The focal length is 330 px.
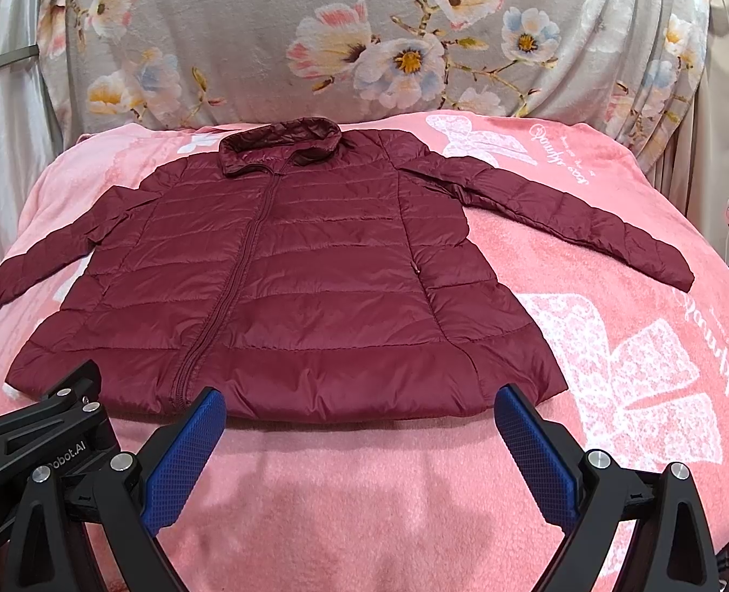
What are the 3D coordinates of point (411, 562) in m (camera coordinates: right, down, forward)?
(0.027, 0.149, 0.142)

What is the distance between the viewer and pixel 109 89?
1.729 feet

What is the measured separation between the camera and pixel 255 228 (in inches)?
14.58

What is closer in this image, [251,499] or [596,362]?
[251,499]

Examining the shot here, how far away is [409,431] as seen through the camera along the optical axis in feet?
0.679

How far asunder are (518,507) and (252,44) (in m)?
0.818

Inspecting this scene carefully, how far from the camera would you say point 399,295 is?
27.5 cm

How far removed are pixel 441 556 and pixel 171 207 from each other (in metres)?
0.520

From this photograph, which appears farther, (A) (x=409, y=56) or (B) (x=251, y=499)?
(A) (x=409, y=56)

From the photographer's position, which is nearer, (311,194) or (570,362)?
(570,362)

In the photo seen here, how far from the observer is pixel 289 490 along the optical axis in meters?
0.175

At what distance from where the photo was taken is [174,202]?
438mm

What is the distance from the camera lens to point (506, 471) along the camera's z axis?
0.592 ft

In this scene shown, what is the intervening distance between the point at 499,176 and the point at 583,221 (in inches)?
5.71

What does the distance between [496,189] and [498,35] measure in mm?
486

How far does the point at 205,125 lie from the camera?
69.9 cm

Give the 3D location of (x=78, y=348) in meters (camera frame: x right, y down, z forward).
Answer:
(-0.265, 0.049, 0.223)

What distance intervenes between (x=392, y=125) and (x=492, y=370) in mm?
650

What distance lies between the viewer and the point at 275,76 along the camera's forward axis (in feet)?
1.963

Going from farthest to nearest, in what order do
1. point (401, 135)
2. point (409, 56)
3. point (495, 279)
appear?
point (409, 56) → point (401, 135) → point (495, 279)

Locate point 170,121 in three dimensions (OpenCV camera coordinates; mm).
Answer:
(-496, -448, 667)

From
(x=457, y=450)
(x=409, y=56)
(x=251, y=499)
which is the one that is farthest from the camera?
(x=409, y=56)

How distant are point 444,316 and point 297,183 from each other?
317 mm
